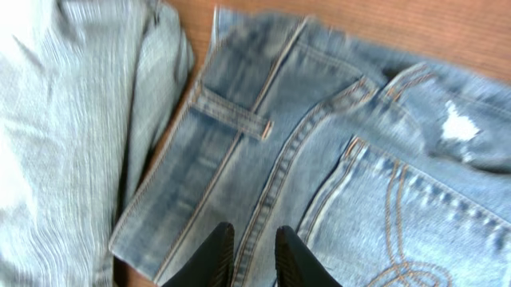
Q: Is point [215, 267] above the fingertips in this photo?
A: no
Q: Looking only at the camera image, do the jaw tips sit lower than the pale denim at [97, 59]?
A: yes
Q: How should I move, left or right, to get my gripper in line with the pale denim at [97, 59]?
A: left
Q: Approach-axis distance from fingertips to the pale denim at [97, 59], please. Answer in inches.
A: 3.7
